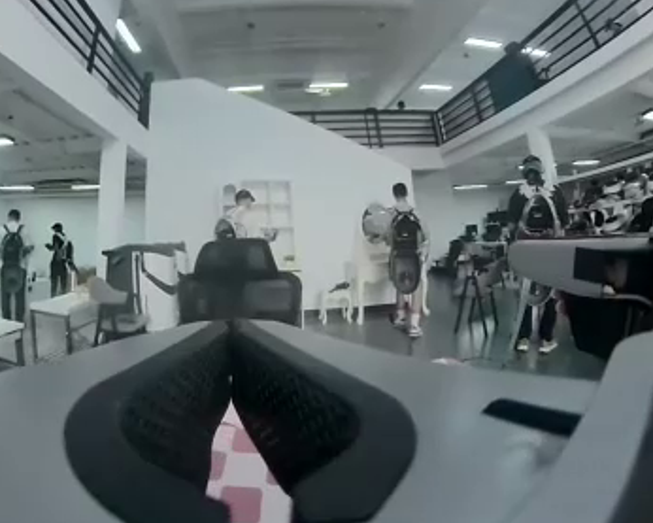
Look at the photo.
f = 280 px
nearest pick (point x=248, y=55, point x=40, y=119) - Point x=40, y=119.
farther from viewpoint point x=76, y=6 vs point x=331, y=17 - Point x=331, y=17.
point x=425, y=170 minus point x=16, y=325 depth - 522 centimeters.
point x=414, y=36 camera distance - 662 centimeters.
range point x=425, y=170 to point x=76, y=6 - 721 centimeters.
straight-line distance point x=331, y=17 to point x=40, y=119 - 689 centimeters.
